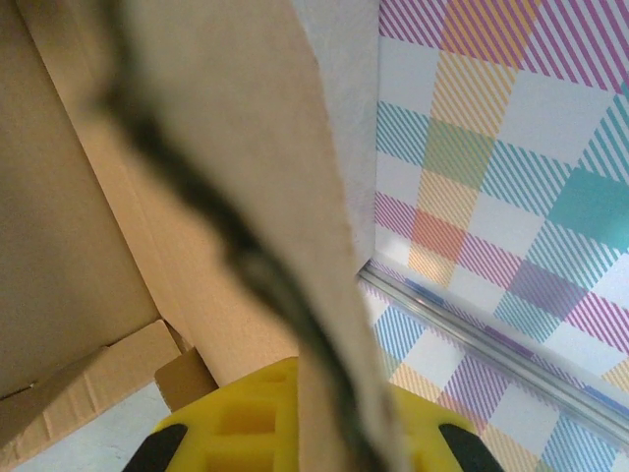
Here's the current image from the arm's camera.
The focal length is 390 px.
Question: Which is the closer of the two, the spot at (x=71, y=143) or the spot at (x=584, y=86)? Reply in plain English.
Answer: Looking at the spot at (x=71, y=143) and the spot at (x=584, y=86), what sits nearer the lens is the spot at (x=71, y=143).

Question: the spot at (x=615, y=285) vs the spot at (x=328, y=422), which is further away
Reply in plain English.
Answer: Out of the spot at (x=615, y=285) and the spot at (x=328, y=422), the one further from the camera is the spot at (x=615, y=285).

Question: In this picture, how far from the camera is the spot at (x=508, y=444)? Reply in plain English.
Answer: From where the picture was taken, the spot at (x=508, y=444) is about 64.9 cm away.

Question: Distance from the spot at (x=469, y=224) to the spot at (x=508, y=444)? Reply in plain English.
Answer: The 3D distance between the spot at (x=508, y=444) and the spot at (x=469, y=224) comes to 39.1 cm.

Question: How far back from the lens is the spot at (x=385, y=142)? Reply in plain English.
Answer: The camera sees the spot at (x=385, y=142) at a depth of 57.8 cm.

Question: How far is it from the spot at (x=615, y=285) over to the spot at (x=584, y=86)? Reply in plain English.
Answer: Measured in 3D, the distance from the spot at (x=615, y=285) to the spot at (x=584, y=86) is 26.6 cm.

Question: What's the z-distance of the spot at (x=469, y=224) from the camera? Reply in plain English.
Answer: In this image, the depth of the spot at (x=469, y=224) is roughly 57.9 cm.

